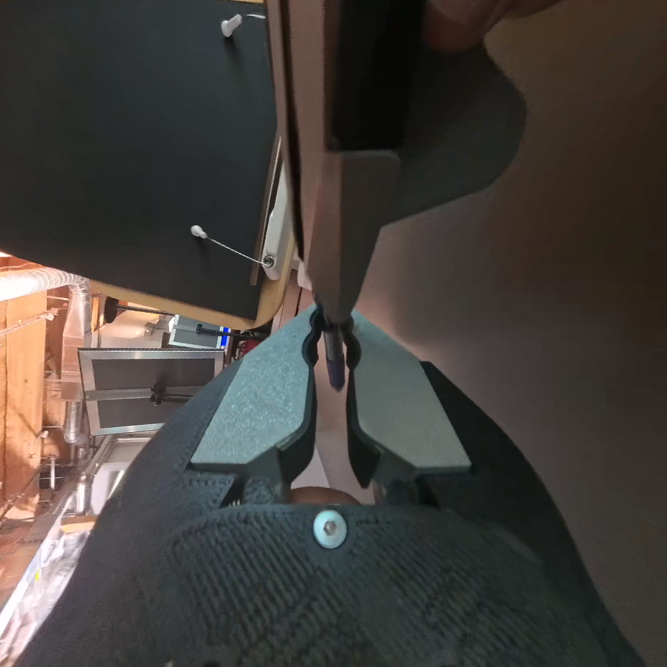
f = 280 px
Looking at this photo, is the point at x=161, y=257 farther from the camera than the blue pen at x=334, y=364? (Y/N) Y
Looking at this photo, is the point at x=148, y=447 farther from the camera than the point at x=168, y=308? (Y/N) N
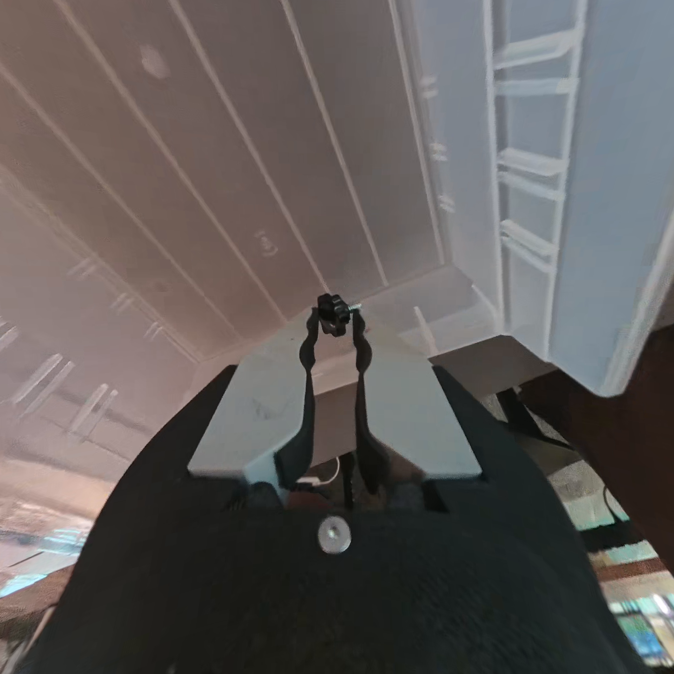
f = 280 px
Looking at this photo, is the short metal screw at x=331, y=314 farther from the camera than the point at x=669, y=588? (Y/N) N
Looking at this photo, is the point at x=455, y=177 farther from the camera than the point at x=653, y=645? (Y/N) N
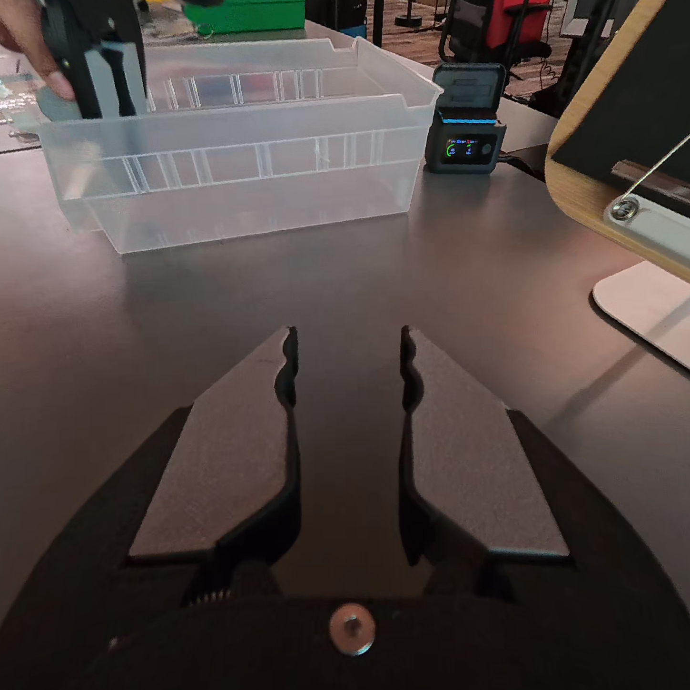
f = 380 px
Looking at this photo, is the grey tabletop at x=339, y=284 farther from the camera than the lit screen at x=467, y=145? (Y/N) N
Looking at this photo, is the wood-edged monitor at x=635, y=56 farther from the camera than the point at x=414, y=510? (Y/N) Y
